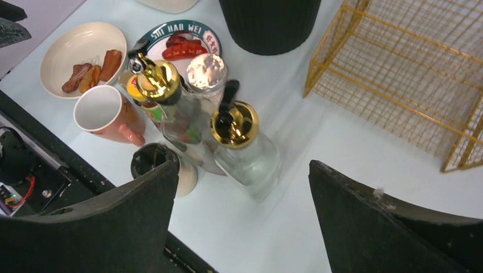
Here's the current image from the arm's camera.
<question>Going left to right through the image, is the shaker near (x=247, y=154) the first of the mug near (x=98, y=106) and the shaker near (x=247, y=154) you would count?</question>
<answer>no</answer>
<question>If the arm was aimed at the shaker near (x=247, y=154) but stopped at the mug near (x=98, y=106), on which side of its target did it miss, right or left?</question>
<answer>left</answer>
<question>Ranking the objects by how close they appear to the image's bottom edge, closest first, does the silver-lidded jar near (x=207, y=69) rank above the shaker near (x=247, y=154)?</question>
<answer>no</answer>
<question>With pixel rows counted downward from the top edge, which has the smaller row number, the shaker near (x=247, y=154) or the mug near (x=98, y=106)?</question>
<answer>the mug</answer>
